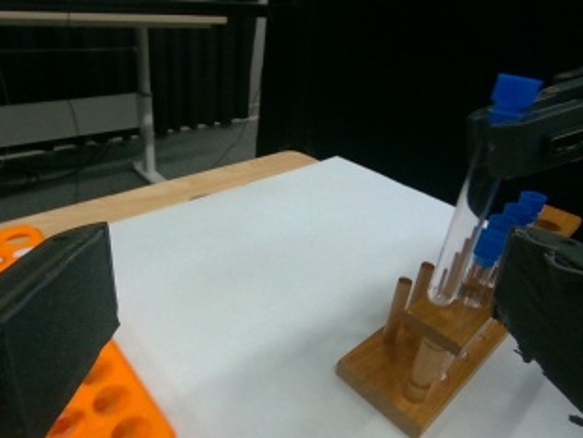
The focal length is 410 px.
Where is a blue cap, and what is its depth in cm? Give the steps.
Location: (516, 89)
Opposite edges: (510, 121), (518, 76)
Size in the image = √((518 - 510)² + (121 - 76)²) = 46 px
True size ≈ 1.7 cm
Distance = focal length × true size / size in the image = 410 × 1.7 / 46 = 15.2 cm
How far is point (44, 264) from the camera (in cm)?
7.1
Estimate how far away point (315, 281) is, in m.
0.387
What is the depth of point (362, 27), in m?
1.168
